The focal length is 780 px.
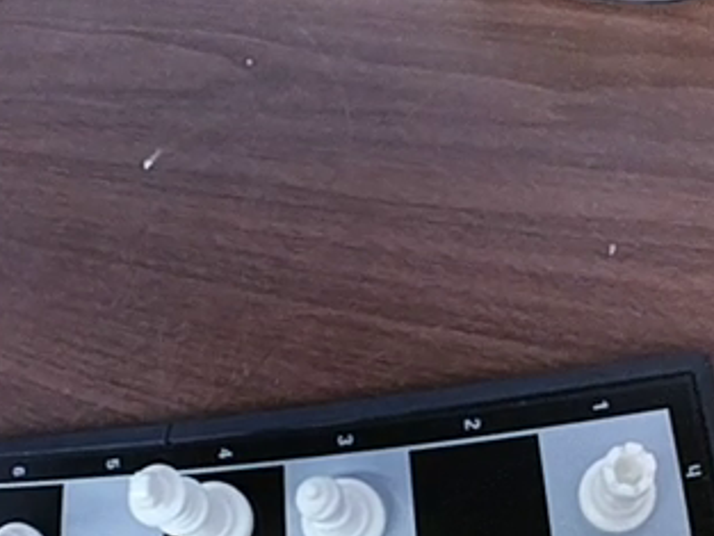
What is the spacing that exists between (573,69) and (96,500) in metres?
0.20

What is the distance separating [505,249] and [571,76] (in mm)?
71

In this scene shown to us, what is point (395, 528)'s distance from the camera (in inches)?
6.89

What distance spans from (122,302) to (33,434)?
0.169ft

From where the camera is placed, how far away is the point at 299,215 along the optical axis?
0.24 m

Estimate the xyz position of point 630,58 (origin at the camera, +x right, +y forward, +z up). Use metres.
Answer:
(0.094, 0.248, 0.073)

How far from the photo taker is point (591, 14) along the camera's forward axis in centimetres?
26.0

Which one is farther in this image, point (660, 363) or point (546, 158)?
point (546, 158)

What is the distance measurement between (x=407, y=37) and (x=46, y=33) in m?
0.17

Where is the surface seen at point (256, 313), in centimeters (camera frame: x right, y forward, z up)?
(-3.0, 22.9, -1.4)

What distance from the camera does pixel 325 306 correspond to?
226 millimetres

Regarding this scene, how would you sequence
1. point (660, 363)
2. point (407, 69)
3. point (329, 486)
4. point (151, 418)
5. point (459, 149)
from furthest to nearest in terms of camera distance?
point (407, 69) > point (459, 149) > point (151, 418) > point (660, 363) > point (329, 486)

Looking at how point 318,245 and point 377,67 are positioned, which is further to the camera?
point 377,67

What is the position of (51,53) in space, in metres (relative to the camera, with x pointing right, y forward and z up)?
(-0.133, 0.313, 0.095)

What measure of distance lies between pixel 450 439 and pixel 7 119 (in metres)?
0.23

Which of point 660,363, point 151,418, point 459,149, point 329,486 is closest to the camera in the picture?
point 329,486

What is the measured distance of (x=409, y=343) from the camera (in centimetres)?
21.5

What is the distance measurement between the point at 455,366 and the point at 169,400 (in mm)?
84

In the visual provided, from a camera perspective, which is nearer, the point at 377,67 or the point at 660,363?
the point at 660,363

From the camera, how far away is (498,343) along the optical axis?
0.687 feet

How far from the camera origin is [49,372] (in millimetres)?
235

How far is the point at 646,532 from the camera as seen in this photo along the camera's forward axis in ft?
0.53

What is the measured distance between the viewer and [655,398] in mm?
177
